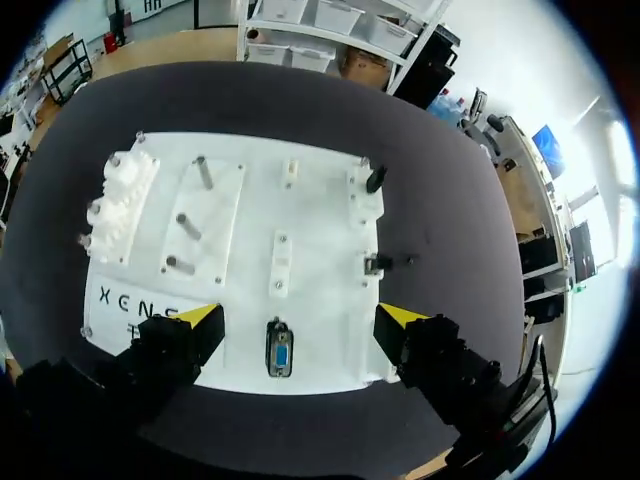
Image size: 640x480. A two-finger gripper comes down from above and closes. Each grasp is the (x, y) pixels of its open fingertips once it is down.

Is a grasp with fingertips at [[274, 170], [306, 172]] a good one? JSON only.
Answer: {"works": true}

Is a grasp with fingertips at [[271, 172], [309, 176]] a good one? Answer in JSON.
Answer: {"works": true}

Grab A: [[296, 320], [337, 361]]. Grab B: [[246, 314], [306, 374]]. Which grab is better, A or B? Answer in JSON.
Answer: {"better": "B", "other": "finger_hits_object"}

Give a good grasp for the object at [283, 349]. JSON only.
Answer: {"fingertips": [[250, 343], [302, 346]]}

